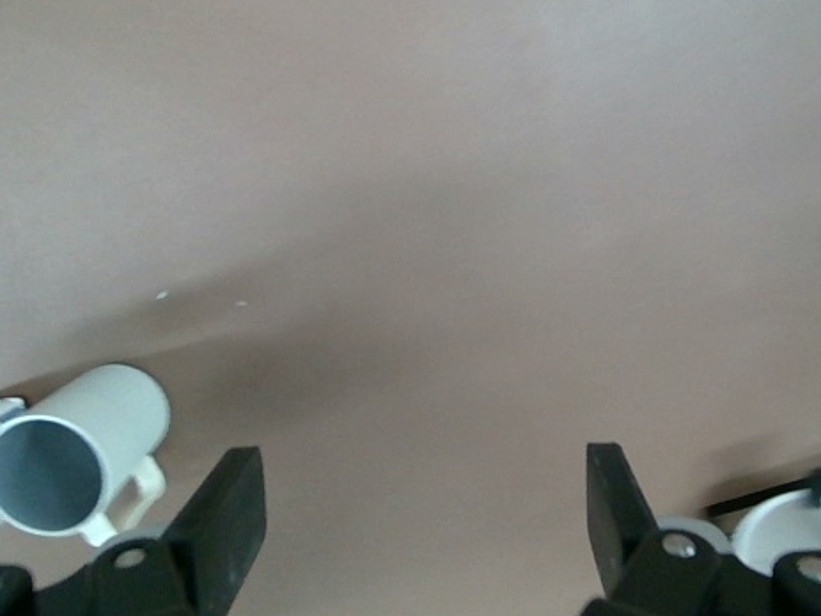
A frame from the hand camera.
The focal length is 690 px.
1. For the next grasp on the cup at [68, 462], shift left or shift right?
left
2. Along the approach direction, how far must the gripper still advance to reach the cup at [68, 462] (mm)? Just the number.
295
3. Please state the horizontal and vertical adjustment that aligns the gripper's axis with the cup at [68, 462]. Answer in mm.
265 left, 145 down
